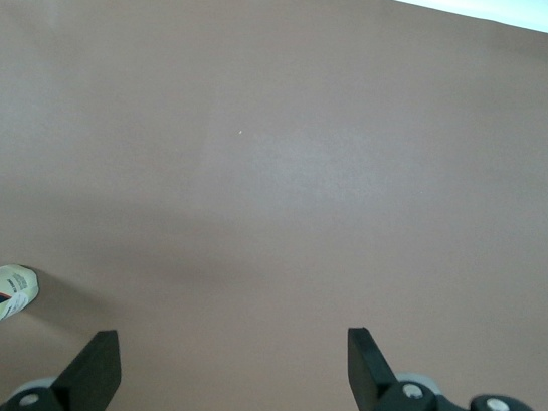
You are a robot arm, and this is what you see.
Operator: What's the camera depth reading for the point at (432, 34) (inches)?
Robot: 25.1 in
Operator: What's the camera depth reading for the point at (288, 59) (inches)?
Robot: 24.7 in
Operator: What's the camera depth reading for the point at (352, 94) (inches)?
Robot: 25.0 in
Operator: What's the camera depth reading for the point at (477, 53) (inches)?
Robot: 25.3 in
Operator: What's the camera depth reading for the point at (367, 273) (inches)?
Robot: 25.6 in
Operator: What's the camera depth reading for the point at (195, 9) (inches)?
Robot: 24.2 in
